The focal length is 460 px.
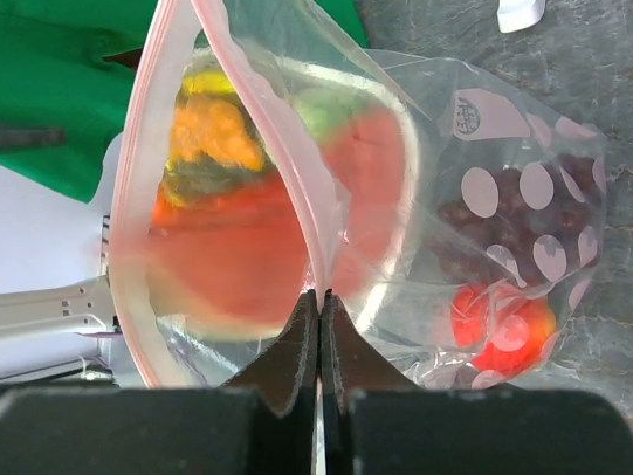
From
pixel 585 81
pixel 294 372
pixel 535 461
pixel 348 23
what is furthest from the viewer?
pixel 348 23

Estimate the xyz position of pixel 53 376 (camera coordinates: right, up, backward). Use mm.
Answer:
(-503, -265, -878)

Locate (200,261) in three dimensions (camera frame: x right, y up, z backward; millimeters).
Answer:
(-43, -9, -172)

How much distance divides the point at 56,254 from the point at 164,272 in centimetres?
78.7

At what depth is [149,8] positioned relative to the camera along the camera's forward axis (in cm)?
38.3

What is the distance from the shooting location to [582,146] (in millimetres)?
316

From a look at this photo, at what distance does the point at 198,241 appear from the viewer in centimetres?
17.1

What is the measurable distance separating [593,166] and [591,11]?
11.5 centimetres

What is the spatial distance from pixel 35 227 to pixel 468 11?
0.766 m

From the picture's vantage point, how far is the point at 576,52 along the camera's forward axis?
1.096 ft

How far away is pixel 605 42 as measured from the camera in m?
0.321

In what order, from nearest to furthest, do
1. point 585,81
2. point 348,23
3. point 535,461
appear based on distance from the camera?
point 535,461
point 585,81
point 348,23

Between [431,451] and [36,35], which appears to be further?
[36,35]

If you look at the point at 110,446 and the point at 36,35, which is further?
the point at 36,35

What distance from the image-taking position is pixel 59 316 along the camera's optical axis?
494mm

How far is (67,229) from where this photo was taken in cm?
84.1

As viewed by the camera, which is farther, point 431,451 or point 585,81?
point 585,81

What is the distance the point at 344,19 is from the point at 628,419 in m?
0.422

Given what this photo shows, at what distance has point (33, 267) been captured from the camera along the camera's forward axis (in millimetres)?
815

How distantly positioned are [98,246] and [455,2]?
2.529ft

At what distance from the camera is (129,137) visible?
5.76 inches

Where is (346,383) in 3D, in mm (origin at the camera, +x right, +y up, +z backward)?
(5, -25, -78)

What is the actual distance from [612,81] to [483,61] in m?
0.100
